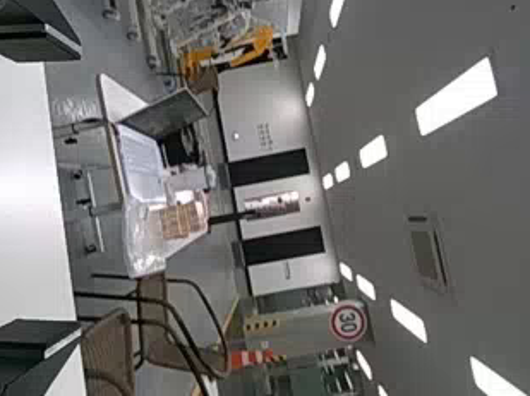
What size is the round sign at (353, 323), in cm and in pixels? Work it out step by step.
Real size ≈ 43.1 cm
Edges: (331, 323), (366, 323)
Apparent size = 366 - 331 = 35 px
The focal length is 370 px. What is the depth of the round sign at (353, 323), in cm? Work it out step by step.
Depth = focal length * real size / apparent size = 370 * 43.1 / 35 = 455.6 cm
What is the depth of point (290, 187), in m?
9.27
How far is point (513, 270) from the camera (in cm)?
265.4
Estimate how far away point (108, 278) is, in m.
2.18
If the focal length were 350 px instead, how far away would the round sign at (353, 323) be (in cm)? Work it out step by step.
Depth = focal length * real size / apparent size = 350 * 43.1 / 35 = 431.0 cm
